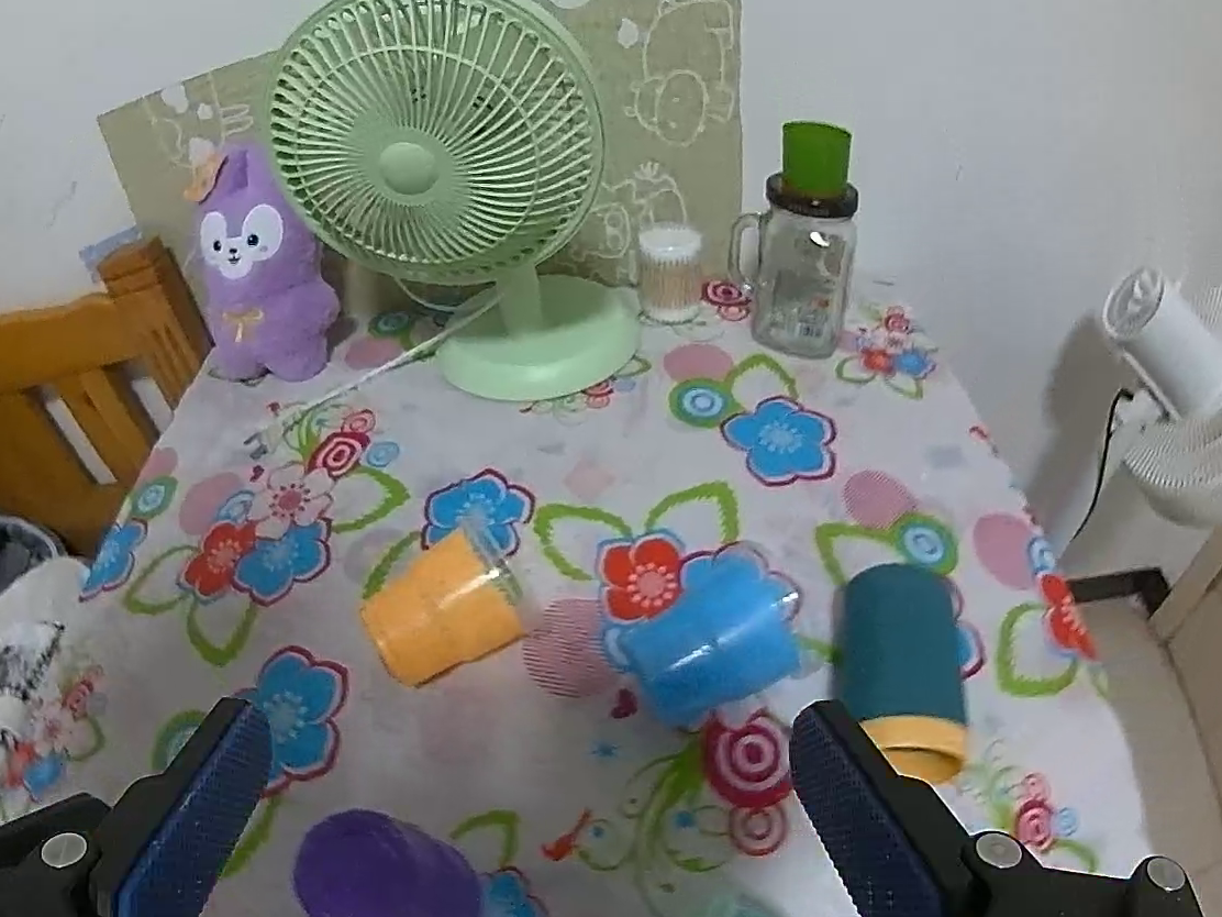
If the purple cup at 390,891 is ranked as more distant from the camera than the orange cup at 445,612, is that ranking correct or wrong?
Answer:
Wrong.
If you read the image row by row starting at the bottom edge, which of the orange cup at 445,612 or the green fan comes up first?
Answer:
The orange cup.
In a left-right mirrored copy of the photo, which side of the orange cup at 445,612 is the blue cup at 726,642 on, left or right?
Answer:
Left.
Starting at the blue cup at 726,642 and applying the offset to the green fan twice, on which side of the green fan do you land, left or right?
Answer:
Left.
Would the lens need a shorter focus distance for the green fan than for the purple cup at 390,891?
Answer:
No.
